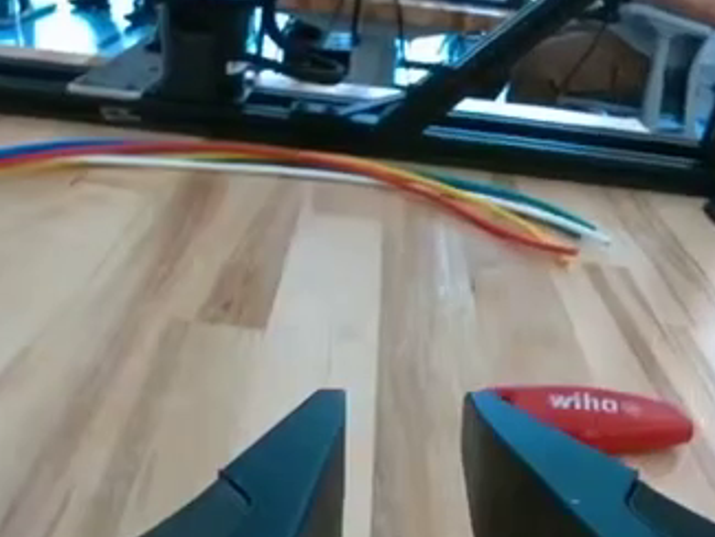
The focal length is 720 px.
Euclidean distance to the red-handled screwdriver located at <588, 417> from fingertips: 15.6 centimetres
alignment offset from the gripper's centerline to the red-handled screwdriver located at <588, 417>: 7.4 centimetres right, 6.5 centimetres down
